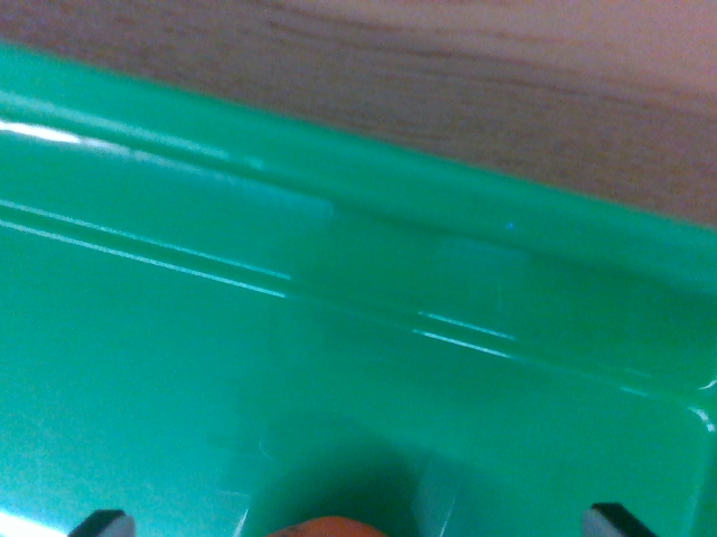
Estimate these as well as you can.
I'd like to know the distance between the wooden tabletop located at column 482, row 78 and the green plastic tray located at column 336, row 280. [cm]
9 cm.
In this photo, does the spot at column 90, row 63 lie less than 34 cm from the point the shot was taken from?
Yes.
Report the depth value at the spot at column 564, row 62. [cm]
25 cm.
